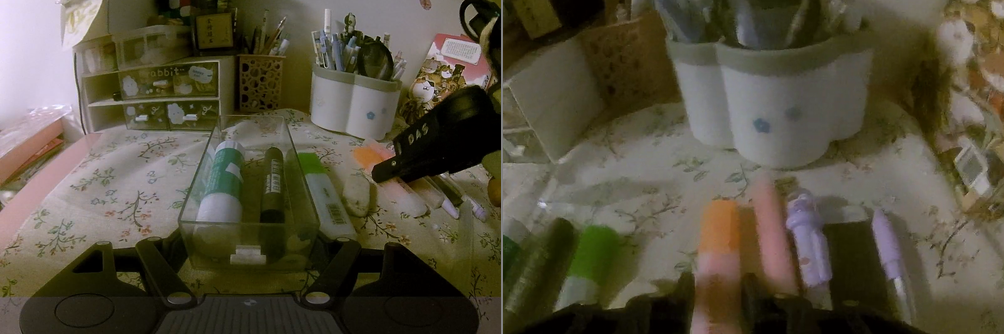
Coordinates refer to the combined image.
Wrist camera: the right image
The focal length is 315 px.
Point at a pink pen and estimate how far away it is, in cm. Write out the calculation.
Pixel: (772, 231)
Edges: (758, 237), (787, 231)
Size in the image = √((787 − 758)² + (237 − 231)²) = 30 px
Real size ≈ 1.7 cm
Distance from the camera = focal length × real size ÷ size in the image = 315 × 1.7 ÷ 30 = 17.9 cm
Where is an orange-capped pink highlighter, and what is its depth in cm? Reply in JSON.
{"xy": [718, 243], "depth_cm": 15.5}
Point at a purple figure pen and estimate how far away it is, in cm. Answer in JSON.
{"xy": [809, 243], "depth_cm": 16.1}
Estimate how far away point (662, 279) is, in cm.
17.9
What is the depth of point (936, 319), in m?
0.130
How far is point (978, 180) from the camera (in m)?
0.150
